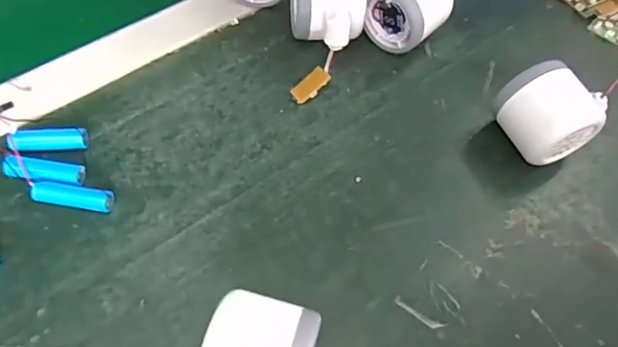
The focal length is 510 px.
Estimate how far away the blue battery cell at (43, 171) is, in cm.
34.7
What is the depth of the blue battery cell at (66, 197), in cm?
34.3
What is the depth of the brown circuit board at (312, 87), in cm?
40.0
